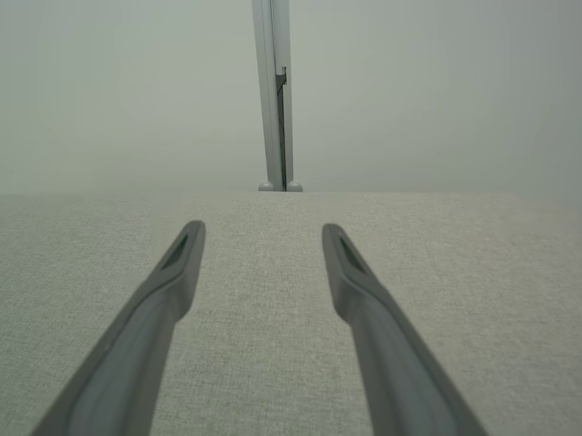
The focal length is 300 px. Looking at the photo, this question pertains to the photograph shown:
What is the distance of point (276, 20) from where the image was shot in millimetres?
553

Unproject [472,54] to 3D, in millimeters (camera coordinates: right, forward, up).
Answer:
(329, 551, 298)

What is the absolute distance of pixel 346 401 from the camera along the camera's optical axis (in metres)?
0.181

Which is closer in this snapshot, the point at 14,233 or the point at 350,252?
the point at 350,252

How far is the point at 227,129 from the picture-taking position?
26.30 inches

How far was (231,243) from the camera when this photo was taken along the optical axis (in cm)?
31.2

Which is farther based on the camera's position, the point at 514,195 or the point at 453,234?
the point at 514,195

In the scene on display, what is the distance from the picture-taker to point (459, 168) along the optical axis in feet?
2.189

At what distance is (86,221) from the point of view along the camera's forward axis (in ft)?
1.203

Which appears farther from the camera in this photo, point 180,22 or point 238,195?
point 180,22

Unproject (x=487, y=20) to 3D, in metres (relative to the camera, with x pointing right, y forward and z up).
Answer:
(0.340, 0.520, 0.342)

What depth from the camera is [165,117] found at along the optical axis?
2.182ft

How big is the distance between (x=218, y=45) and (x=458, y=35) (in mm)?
444

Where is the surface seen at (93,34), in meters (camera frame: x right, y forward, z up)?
(-0.420, 0.582, 0.393)

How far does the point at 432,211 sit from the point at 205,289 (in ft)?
0.909

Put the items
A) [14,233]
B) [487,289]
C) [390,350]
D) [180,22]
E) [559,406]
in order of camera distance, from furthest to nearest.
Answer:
[180,22] → [14,233] → [487,289] → [559,406] → [390,350]

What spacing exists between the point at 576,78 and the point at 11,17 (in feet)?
3.774

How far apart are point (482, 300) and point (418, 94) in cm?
47.9

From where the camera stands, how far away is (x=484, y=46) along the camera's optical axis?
54.1 centimetres

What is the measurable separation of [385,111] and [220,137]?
0.362m

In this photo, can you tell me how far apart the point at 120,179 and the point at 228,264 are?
2.134ft

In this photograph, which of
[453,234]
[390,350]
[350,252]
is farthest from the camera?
[453,234]

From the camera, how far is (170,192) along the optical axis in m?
0.447
